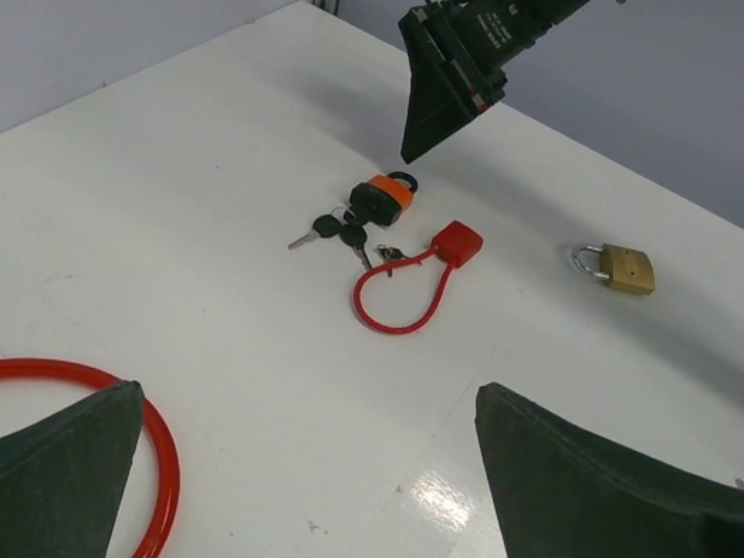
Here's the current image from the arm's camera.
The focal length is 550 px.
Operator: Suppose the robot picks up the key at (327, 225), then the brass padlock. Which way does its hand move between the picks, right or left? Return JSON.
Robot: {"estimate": "right"}
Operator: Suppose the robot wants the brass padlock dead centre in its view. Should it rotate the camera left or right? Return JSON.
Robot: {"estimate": "right"}
